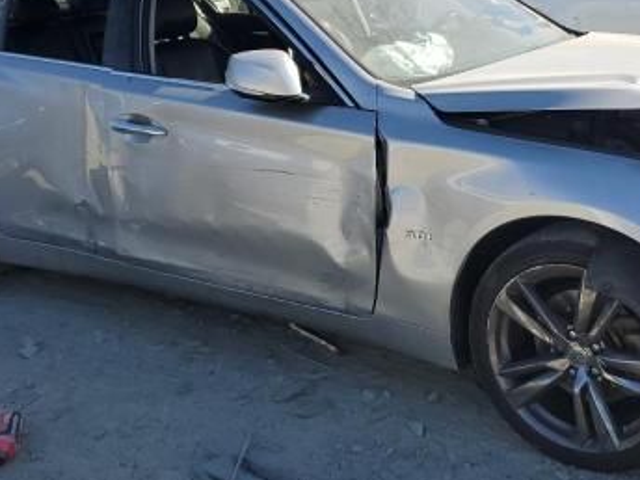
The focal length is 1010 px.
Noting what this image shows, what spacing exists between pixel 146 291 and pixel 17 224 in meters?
0.64

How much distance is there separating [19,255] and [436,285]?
226cm

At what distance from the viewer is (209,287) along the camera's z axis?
158 inches

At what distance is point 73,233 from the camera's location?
445cm

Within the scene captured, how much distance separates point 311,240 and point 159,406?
86 cm

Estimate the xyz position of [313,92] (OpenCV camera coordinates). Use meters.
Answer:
(-0.02, -0.52, 3.54)

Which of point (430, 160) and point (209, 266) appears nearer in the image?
point (430, 160)

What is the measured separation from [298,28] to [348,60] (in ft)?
0.79

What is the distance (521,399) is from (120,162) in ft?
6.18

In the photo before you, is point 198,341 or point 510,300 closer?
point 510,300

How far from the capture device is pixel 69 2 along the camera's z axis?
4.80 meters

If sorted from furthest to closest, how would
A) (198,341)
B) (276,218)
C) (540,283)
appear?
1. (198,341)
2. (276,218)
3. (540,283)

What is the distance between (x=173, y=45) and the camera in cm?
426

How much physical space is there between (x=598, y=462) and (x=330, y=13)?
184 cm

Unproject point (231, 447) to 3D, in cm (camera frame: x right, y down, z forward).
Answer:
(-30, 70, 353)

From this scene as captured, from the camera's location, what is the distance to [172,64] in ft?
13.6

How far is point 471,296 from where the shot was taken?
131 inches

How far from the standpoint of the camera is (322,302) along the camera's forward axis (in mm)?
3651

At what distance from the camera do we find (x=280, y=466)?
3.39m

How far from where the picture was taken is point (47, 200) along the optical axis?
448 cm

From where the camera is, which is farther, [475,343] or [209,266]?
[209,266]

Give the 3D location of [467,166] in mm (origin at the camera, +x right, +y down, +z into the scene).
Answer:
(469, -233, 3173)

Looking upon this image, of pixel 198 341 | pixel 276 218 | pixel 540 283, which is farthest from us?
pixel 198 341
